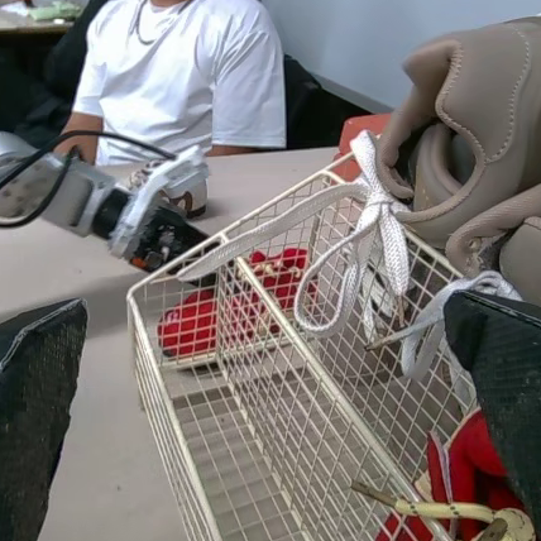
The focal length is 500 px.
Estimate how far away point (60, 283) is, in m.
0.48
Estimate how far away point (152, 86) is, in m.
0.95
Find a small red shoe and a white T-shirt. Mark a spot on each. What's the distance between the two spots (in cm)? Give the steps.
Small red shoe: pixel (187, 326), depth ≈ 38.6 cm
White T-shirt: pixel (182, 76), depth ≈ 92.0 cm
Difference in the image plane ≈ 40.0 cm
Depth difference = 92.0 − 38.6 = 53.4 cm
Total distance = √(difference in the image plane² + depth difference²) = √(40.0² + 53.4²) = 66.7 cm
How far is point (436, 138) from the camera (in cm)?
25.0
